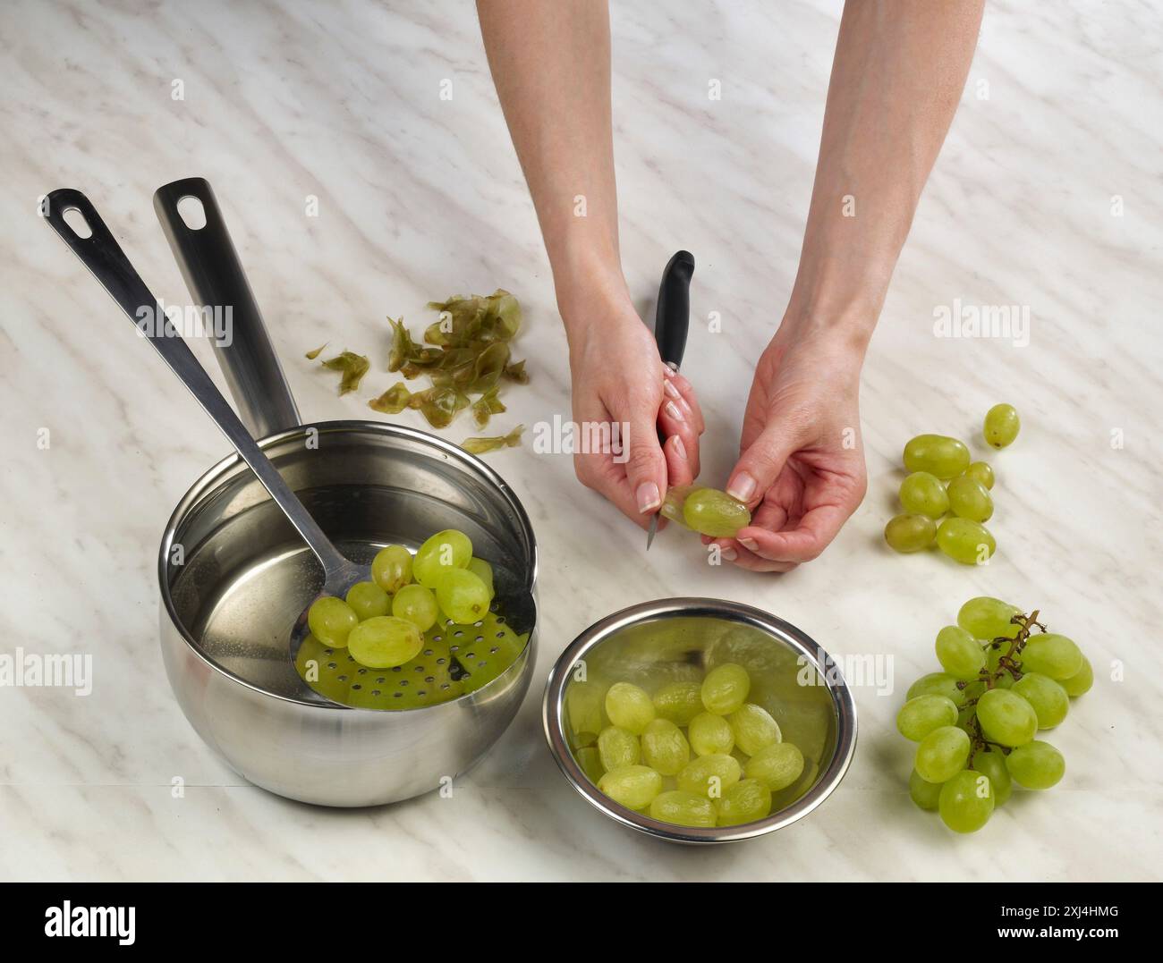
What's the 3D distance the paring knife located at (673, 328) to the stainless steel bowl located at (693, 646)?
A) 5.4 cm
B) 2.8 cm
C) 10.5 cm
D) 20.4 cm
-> D)
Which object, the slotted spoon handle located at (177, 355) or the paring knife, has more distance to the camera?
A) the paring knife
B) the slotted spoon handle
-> A)
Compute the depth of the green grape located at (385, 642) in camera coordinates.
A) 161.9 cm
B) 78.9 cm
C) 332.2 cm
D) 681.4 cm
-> B)
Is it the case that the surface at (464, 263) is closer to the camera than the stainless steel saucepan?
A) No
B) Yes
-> A)
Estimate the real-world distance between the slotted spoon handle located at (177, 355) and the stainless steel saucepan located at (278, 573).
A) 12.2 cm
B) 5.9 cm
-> A)
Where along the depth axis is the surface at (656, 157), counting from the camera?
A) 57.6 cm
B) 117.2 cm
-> B)
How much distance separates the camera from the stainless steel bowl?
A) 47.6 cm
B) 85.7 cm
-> B)
